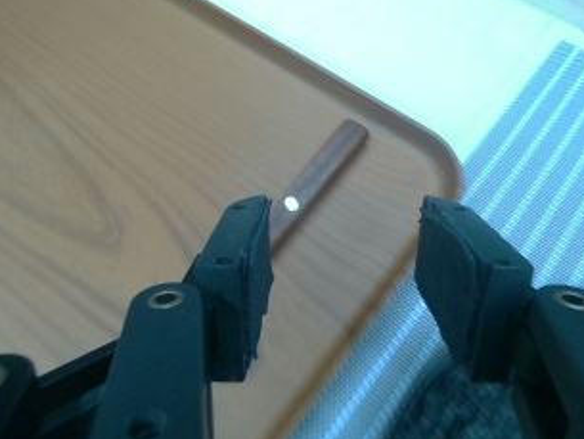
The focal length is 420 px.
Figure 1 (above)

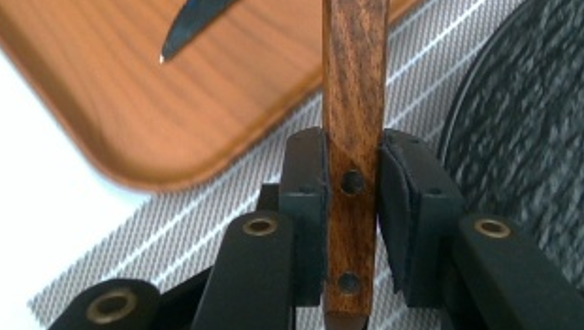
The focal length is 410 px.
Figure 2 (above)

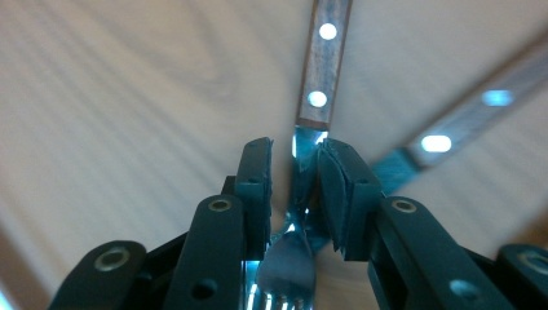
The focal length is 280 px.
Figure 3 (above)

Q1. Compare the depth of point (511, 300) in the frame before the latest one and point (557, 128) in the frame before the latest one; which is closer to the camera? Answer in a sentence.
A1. In the comparison between point (511, 300) in the frame before the latest one and point (557, 128) in the frame before the latest one, the closer to the camera is point (511, 300) in the frame before the latest one.

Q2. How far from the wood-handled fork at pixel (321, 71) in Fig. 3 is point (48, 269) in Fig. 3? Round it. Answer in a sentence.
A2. A straight line from point (48, 269) in Fig. 3 to the wood-handled fork at pixel (321, 71) in Fig. 3 would be 14 cm long.

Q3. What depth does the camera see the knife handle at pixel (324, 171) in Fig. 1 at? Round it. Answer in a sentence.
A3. The distance between the lens and the knife handle at pixel (324, 171) in Fig. 1 is 22 cm.

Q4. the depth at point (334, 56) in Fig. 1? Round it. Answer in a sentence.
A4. As far as I can tell, point (334, 56) in Fig. 1 is 26 cm from the camera.

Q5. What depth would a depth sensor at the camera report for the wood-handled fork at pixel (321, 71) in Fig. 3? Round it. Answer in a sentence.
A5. The scene depth at the wood-handled fork at pixel (321, 71) in Fig. 3 is 11 cm.

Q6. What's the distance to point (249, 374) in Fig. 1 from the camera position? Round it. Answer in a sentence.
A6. From where the picture was taken, point (249, 374) in Fig. 1 is about 18 cm away.

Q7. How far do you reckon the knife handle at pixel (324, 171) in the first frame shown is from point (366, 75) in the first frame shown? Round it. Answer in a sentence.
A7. A string stretched from the knife handle at pixel (324, 171) in the first frame shown to point (366, 75) in the first frame shown would measure 8 cm.

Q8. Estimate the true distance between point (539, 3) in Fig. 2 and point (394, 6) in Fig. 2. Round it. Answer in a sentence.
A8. The actual distance between point (539, 3) in Fig. 2 and point (394, 6) in Fig. 2 is close to 5 cm.

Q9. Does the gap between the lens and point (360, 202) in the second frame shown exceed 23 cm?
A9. No.

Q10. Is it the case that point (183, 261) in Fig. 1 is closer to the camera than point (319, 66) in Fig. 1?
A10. Yes.

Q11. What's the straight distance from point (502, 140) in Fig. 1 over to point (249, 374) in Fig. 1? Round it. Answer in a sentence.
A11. The distance from point (502, 140) in Fig. 1 to point (249, 374) in Fig. 1 is 18 cm.

